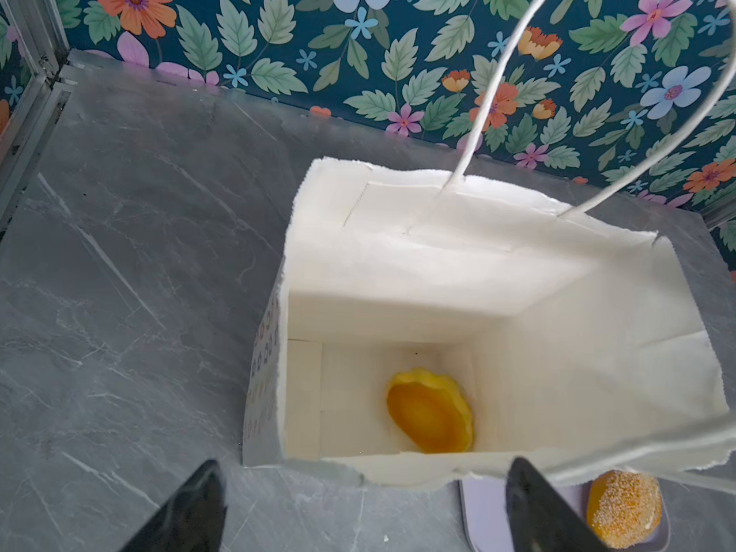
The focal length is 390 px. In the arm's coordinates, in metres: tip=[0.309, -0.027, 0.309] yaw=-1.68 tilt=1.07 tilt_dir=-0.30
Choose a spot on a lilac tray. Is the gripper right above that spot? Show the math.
Lilac tray: pixel (481, 490)
Spot straight below the gripper: (253, 517)
Gap right in the image ≈ 0.227 m
Gap up in the image ≈ 0.021 m
Image right, in the arm's axes = (cos(yaw), sin(yaw)) = (cos(-1.68), sin(-1.68)) = (-0.109, -0.994)
Image up, in the arm's axes = (-sin(yaw), cos(yaw)) = (0.994, -0.109)
Move = gap right × image right + gap up × image up = 0.227 × (-0.109, -0.994) + 0.021 × (0.994, -0.109) = (-0.004, -0.228) m
New position = tip + move = (0.309, -0.027) + (-0.004, -0.228) = (0.305, -0.255) m
Length of the move = √((-0.004)² + (-0.228)²) = 0.228 m
Lined up (within 0.02 m)? 0.228 ≥ 0.02, so no
